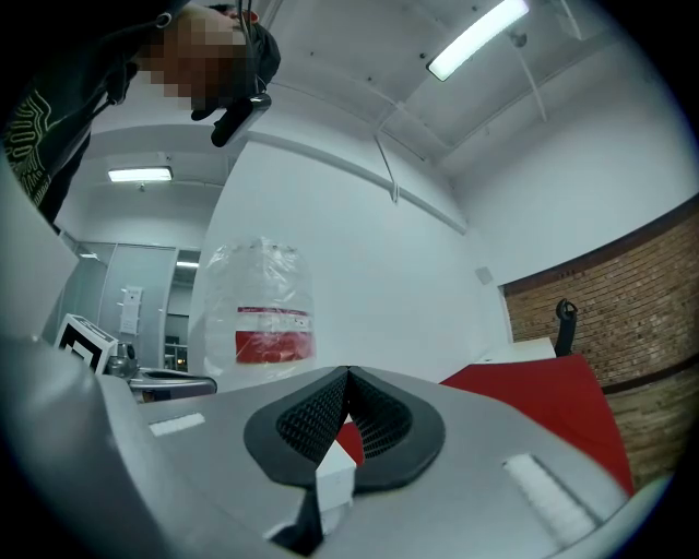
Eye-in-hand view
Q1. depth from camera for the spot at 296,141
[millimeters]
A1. The depth is 712 millimeters.

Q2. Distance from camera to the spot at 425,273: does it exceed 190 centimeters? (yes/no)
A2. no

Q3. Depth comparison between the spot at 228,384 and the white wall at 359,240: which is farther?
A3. The white wall at 359,240 is further away.

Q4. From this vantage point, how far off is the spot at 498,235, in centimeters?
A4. The depth is 134.8 centimeters.

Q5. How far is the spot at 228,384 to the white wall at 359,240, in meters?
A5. Straight line: 0.721 meters.

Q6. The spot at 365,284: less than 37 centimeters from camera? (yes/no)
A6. no

